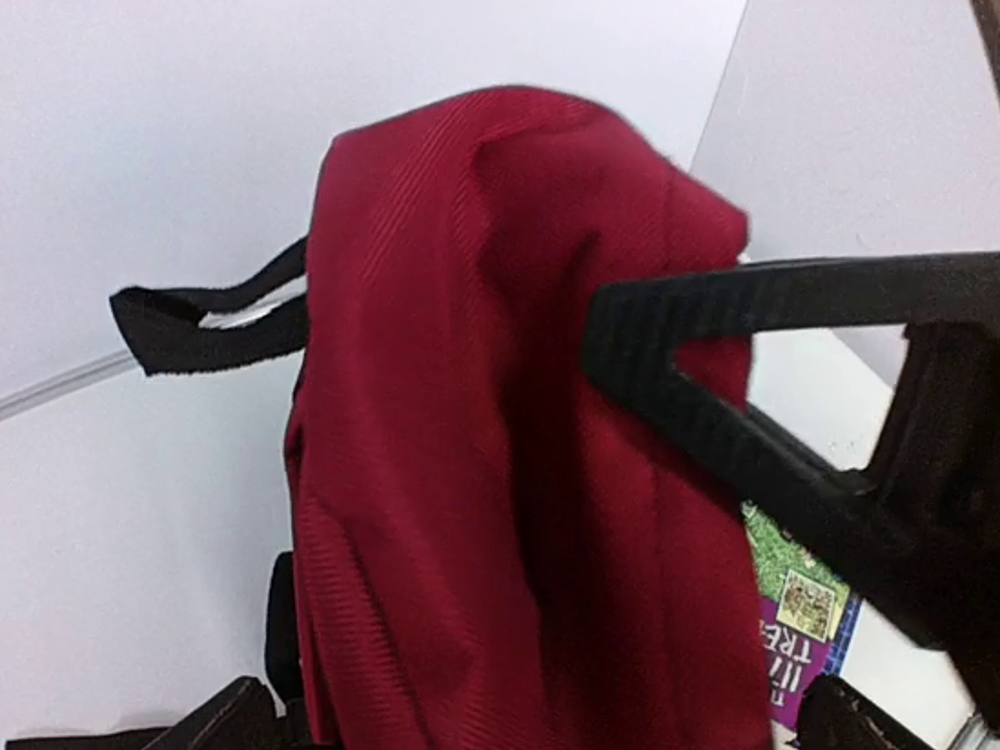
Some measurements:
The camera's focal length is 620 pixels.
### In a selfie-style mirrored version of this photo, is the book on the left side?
yes

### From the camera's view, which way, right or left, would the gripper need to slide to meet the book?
right

